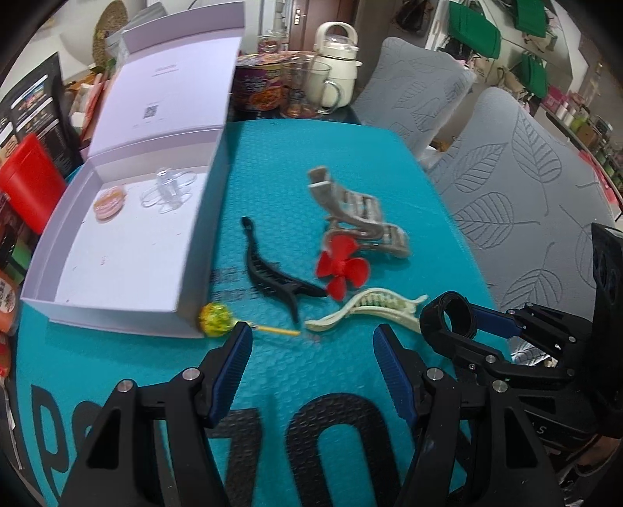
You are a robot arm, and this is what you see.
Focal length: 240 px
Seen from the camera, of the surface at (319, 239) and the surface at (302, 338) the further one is the surface at (319, 239).
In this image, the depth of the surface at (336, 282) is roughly 20cm.
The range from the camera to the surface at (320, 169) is 18cm.
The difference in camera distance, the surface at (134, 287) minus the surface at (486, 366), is 9cm.
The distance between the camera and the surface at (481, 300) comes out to 21cm.
